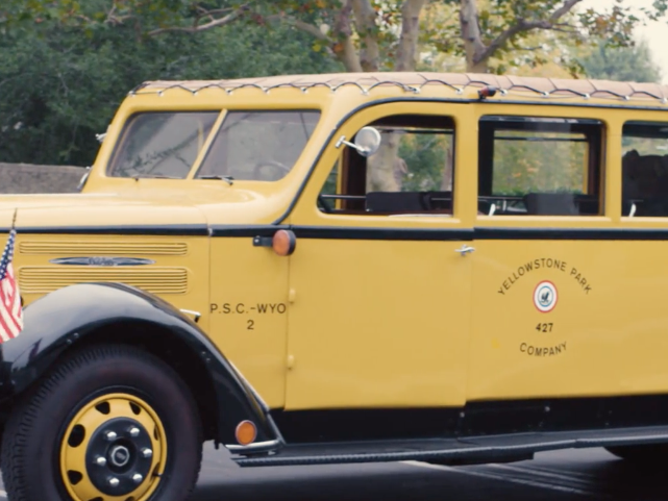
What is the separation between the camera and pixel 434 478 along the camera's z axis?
1051 centimetres

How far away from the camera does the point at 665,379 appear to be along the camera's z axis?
9061mm

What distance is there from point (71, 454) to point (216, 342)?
2.99 ft

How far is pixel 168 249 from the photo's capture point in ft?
25.1

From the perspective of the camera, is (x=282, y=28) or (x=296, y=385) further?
(x=282, y=28)

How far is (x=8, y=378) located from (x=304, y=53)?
815 inches

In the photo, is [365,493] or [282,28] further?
[282,28]

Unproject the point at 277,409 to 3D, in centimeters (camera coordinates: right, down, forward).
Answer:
(-26, 75, 793)

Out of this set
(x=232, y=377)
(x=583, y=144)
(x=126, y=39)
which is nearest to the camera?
(x=232, y=377)

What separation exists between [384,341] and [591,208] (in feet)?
4.91

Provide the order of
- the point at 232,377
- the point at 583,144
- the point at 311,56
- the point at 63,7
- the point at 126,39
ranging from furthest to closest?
the point at 311,56 > the point at 126,39 > the point at 63,7 > the point at 583,144 > the point at 232,377

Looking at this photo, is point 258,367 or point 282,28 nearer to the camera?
point 258,367

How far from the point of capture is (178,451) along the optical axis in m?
7.50

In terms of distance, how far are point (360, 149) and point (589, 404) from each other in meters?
1.94

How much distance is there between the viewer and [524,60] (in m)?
44.4

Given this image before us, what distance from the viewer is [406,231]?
26.9 feet

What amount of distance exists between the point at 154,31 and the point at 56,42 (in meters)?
5.39

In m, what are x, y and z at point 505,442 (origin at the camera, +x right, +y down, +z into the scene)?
(0.86, 0.96, 8.44)

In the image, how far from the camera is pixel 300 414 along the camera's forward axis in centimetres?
800

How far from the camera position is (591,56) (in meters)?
75.0

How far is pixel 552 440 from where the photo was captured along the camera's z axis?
28.0 ft

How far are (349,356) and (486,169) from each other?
1312 millimetres

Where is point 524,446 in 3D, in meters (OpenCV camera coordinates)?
(0.94, 0.97, 8.31)
